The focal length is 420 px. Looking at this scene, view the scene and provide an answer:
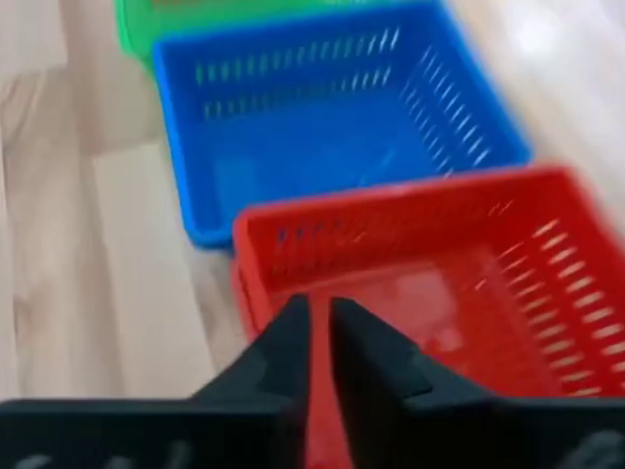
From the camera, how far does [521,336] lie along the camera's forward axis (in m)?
0.223

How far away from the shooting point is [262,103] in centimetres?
25.5

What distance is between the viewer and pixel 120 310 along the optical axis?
0.223 meters

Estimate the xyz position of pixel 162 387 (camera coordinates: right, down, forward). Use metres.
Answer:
(-0.077, 0.079, 0.211)

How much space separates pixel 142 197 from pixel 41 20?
6.64 inches

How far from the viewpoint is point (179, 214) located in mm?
242

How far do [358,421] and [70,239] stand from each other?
0.712 feet

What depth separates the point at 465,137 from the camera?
0.234m

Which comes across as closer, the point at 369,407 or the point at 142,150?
the point at 369,407

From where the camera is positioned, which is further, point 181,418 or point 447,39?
point 447,39

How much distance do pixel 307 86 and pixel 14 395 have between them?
0.758 ft

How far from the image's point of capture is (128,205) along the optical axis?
0.790 ft

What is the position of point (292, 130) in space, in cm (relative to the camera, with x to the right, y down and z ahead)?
(-1.3, -6.4, 26.2)

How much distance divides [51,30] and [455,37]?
27.0 cm

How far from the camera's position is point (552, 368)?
217 millimetres

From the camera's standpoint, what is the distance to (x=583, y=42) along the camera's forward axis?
335 millimetres

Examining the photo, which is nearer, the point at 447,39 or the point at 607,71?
the point at 447,39
